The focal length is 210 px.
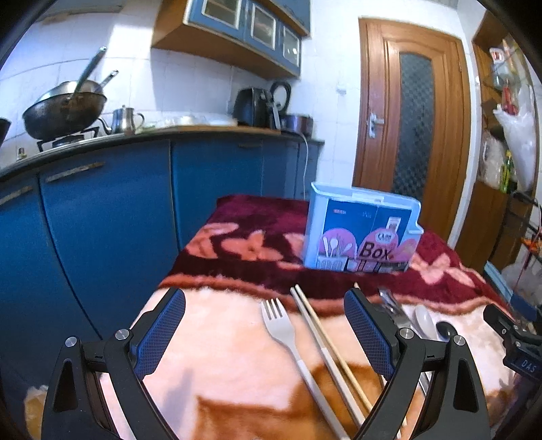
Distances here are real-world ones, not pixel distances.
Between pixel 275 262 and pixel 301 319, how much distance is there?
0.11m

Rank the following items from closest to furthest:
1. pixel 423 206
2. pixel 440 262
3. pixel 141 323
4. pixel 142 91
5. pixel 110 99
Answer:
pixel 141 323
pixel 440 262
pixel 110 99
pixel 142 91
pixel 423 206

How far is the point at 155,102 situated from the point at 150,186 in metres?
0.68

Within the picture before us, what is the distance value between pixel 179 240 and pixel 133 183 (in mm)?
258

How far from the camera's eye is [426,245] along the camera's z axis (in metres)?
0.37

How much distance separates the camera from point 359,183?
140.7 centimetres

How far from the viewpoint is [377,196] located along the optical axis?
0.30m

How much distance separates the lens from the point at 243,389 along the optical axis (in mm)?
132

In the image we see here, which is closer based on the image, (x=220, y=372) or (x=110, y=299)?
(x=220, y=372)

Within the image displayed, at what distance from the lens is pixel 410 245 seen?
268 millimetres

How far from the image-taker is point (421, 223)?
1235mm

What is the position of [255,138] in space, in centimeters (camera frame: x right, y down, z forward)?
(-4.5, -39.6, 82.6)

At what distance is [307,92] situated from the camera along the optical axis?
1.37m

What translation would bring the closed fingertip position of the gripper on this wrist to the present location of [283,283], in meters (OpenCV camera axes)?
(0.021, 0.031, 0.128)

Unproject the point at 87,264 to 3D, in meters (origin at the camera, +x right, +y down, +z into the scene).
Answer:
(-0.456, 0.083, 0.383)

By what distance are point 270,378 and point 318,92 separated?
1727 mm

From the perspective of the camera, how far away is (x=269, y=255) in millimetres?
341

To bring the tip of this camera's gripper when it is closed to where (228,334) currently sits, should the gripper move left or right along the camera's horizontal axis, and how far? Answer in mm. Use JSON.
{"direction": "left", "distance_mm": 37}

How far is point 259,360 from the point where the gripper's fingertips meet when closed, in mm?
84

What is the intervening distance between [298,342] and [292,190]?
117.1 centimetres

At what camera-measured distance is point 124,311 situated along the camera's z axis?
0.51 m

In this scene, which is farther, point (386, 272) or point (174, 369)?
point (386, 272)

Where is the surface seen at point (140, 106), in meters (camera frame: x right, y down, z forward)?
(-0.623, -0.621, 0.756)

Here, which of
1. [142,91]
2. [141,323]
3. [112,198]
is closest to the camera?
[141,323]

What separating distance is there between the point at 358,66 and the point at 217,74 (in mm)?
1020

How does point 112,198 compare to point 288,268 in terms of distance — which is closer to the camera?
point 288,268

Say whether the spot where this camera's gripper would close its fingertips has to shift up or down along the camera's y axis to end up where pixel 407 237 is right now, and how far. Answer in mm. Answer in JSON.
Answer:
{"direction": "up", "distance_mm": 26}
